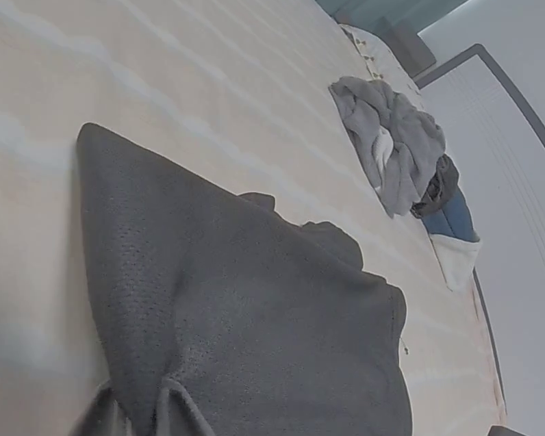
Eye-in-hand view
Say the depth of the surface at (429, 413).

408 mm

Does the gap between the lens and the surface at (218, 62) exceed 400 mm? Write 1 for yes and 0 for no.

0

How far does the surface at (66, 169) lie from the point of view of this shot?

128 mm

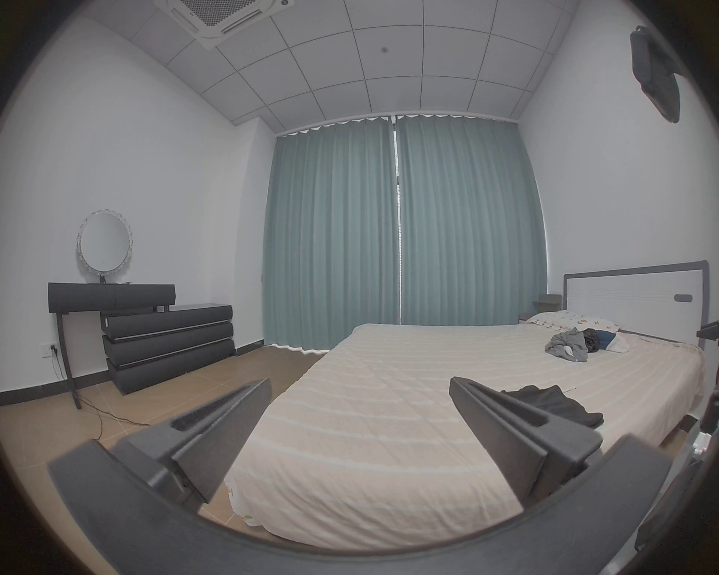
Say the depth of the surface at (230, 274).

1828 mm

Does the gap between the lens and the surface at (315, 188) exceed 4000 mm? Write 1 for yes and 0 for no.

0

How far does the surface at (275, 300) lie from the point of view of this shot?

2220 mm

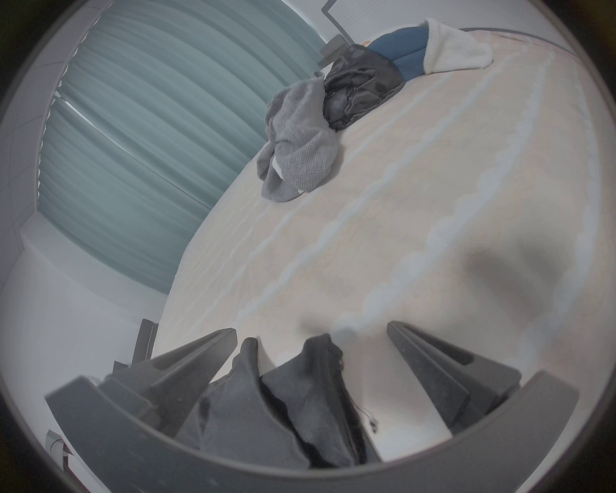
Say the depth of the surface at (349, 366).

85 mm

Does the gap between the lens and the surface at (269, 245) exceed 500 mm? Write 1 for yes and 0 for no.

0

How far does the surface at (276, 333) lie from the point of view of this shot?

135 mm

